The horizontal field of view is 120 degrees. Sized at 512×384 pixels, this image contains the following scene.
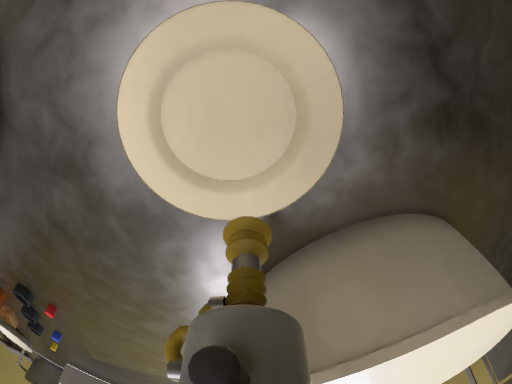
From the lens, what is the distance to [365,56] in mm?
197

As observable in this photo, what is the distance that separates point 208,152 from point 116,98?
11.6 cm

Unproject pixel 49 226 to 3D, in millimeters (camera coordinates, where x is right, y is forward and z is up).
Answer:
(-338, 299, -56)

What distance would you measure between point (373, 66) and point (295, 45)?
0.280 feet

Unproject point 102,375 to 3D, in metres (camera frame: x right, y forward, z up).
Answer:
(-0.702, 0.741, -0.840)

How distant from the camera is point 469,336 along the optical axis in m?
0.141

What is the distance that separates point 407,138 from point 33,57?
1.498 feet

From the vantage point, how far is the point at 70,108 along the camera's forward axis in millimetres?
214

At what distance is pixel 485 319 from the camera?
131mm

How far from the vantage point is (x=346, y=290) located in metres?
0.218

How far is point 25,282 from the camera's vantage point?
39.4 cm

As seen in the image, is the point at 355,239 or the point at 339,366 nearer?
the point at 339,366

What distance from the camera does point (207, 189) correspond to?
0.832 ft

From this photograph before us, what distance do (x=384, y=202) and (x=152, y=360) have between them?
70.7 cm

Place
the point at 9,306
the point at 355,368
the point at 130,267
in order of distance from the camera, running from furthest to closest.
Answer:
the point at 9,306, the point at 130,267, the point at 355,368

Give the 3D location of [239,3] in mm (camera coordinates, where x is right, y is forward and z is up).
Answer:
(-14, 161, 156)

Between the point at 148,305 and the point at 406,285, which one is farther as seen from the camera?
the point at 148,305

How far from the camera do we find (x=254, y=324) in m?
0.060

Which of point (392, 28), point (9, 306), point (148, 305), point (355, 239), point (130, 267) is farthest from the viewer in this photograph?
point (9, 306)

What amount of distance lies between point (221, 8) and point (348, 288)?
282 millimetres

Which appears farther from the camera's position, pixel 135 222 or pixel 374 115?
pixel 135 222

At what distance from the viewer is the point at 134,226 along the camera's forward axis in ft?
0.968

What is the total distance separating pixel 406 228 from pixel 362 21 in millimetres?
238
